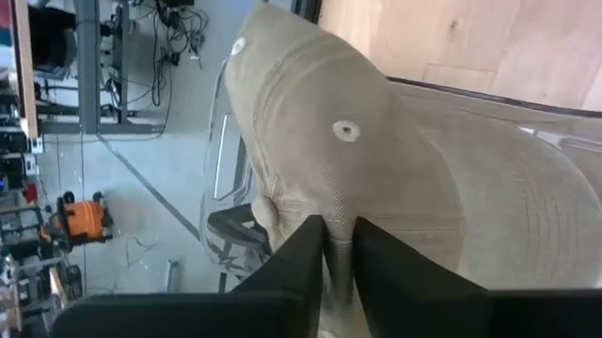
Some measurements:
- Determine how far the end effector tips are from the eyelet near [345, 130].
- 1.3 inches
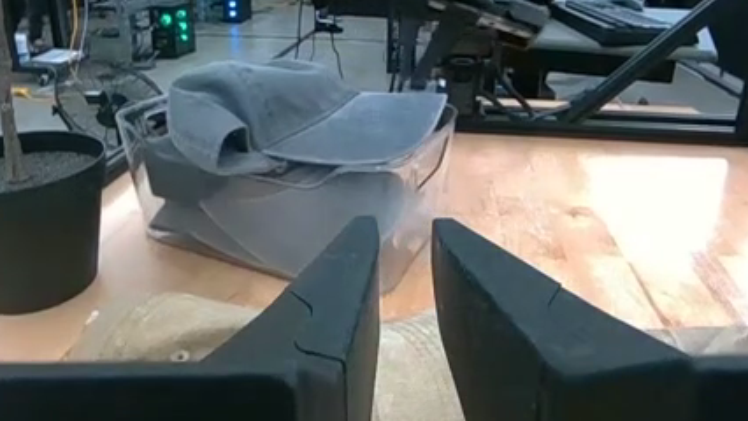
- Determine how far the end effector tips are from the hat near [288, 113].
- 13.2 inches
